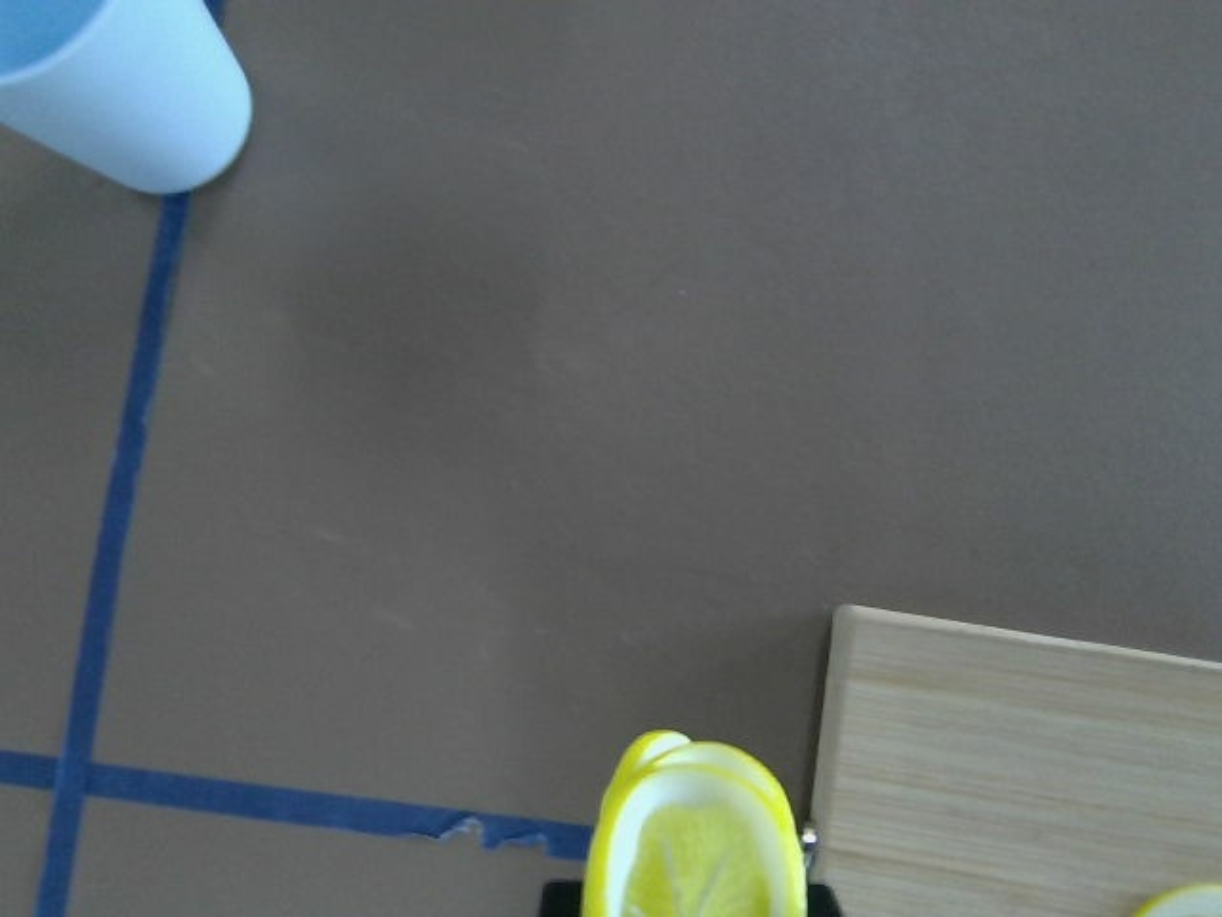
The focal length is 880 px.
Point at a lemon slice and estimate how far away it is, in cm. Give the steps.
Location: (694, 835)
Edges: (598, 825), (793, 825)
Size in the image = 793 - 598 = 195 px
True size ≈ 3.1 cm
Distance = focal length · true size / size in the image = 880 · 3.1 / 195 = 14.0 cm
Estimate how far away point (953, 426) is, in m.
0.272
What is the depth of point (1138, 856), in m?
0.235
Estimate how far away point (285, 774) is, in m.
0.270
